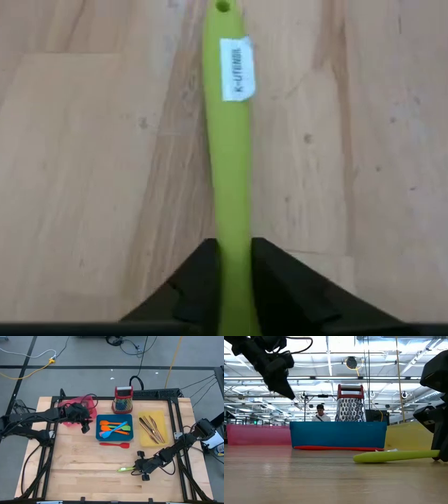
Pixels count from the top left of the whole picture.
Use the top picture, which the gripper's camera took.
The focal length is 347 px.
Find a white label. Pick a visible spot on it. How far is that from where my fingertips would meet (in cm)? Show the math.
Where the fingertips would meet: at (234, 253), depth ≈ 10.9 cm
White label: at (236, 69), depth ≈ 12.1 cm
Ahead = object depth − fingertip depth = 12.1 − 10.9 = 1.2 cm
Right of the fingertips ≈ 0.2 cm
Down from the fingertips ≈ -6.3 cm
Straight-line distance = √(ahead² + right² + down²) = √(1.2² + 0.2² + (-6.3)²) = 6.4 cm
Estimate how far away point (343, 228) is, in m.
0.105
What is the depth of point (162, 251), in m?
0.107
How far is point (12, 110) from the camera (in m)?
0.128
